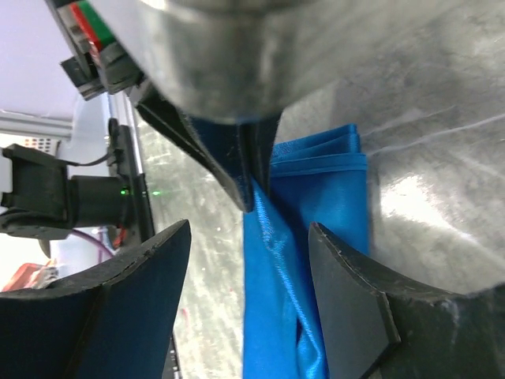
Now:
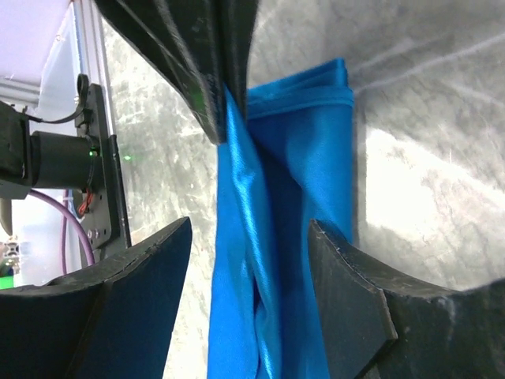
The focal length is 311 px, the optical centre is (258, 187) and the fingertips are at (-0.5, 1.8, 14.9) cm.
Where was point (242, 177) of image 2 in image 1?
[274, 242]
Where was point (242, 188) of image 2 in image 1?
[275, 251]
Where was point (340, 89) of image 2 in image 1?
[353, 156]
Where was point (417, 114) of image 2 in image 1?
[427, 180]
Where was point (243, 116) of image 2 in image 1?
[267, 193]
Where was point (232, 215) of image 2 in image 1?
[263, 265]
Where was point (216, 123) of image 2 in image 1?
[244, 202]
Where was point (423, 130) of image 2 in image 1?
[434, 196]
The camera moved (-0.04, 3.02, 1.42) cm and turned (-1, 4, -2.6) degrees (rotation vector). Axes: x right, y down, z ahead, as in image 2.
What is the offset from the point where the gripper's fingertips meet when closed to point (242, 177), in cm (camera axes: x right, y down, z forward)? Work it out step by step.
In image 1: (274, 242)
Lens distortion: small
Without the rotation = (274, 242) rotated by (1, -4, 2.6) degrees = (250, 237)
Parallax in y = 237 - 177 = 60 px
Pixels from centre = 237 - 187 = 50 px
Depth = (focal length · move down - pixels from centre · move ahead) / parallax = (311 · 3.02 - 50 · 1.42) / 60 = (939.22 - 71) / 60 = 868.22 / 60 = 14.5 cm
Right of the camera = (x - centre x) · depth / focal length = (242 - 258) · 14.5 / 311 = -0.7 cm
Down from the camera = (y - centre y) · depth / focal length = (177 - 187) · 14.5 / 311 = -0.5 cm
From the fingertips = (right, down, depth) - fingertips = (-0.7, -0.5, 14.5) - (-0.5, 1.8, 14.9) = (-0.2, -2.3, -0.4) cm
Between the fingers? no
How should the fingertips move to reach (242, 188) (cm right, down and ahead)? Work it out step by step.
In image 1: (275, 251)
Lens distortion: small
Without the rotation = (275, 251) rotated by (1, -4, 2.6) degrees = (250, 246)
Parallax in y = 246 - 188 = 58 px
Pixels from centre = 246 - 187 = 59 px
Depth = (focal length · move down - pixels from centre · move ahead) / parallax = (311 · 3.02 - 59 · 1.42) / 58 = (939.22 - 83.78) / 58 = 855.44 / 58 = 14.7 cm
Right of the camera = (x - centre x) · depth / focal length = (242 - 258) · 14.7 / 311 = -0.8 cm
Down from the camera = (y - centre y) · depth / focal length = (188 - 187) · 14.7 / 311 = 0.0 cm
From the fingertips = (right, down, depth) - fingertips = (-0.8, 0.0, 14.7) - (-0.5, 1.8, 14.9) = (-0.3, -1.8, -0.2) cm
Between the fingers? maybe
